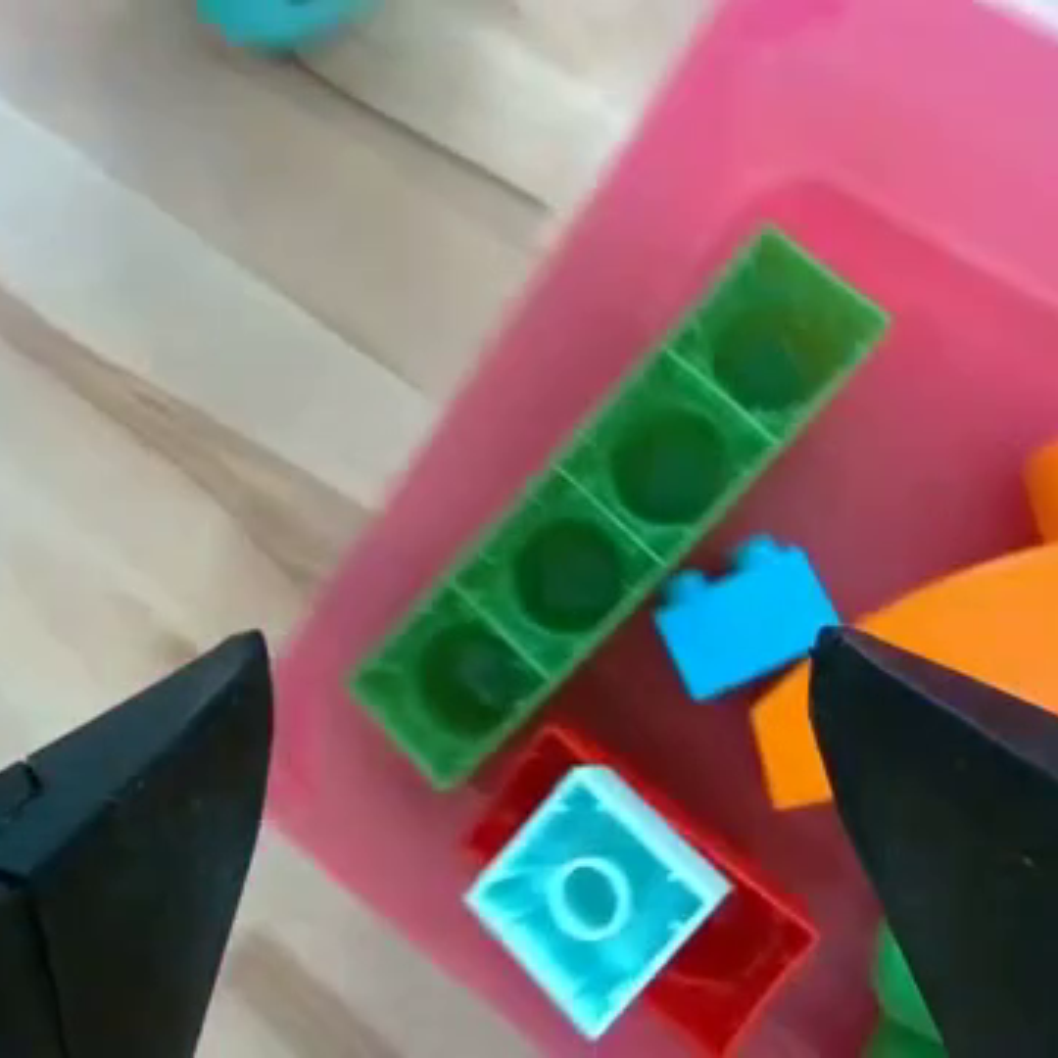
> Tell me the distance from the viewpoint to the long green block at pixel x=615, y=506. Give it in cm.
The long green block at pixel x=615, y=506 sits about 20 centimeters away.
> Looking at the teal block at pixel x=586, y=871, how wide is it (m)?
About 0.03 meters, judging by the image.
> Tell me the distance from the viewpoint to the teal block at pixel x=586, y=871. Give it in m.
It's about 0.17 meters away.
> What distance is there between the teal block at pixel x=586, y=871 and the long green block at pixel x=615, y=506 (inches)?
approx 3 inches
